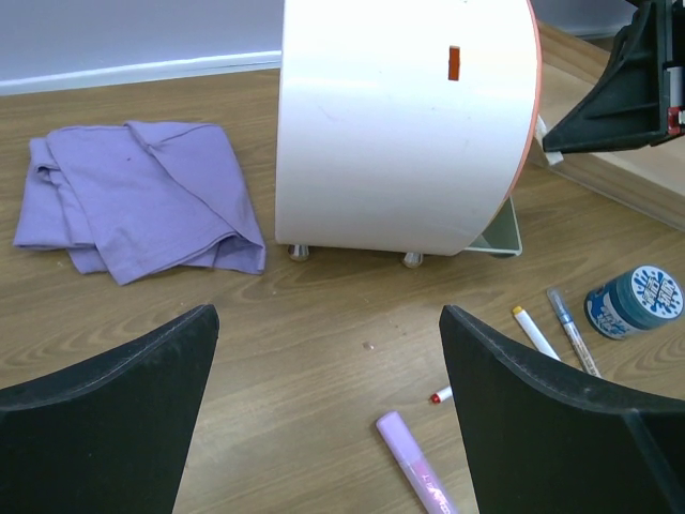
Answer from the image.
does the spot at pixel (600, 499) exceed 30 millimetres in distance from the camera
Yes.

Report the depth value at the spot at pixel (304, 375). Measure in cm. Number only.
40.1

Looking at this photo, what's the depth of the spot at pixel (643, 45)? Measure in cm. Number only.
31.2

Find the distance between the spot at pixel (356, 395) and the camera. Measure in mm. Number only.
401

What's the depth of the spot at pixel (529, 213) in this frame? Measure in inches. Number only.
21.2

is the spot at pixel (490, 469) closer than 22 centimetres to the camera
Yes.

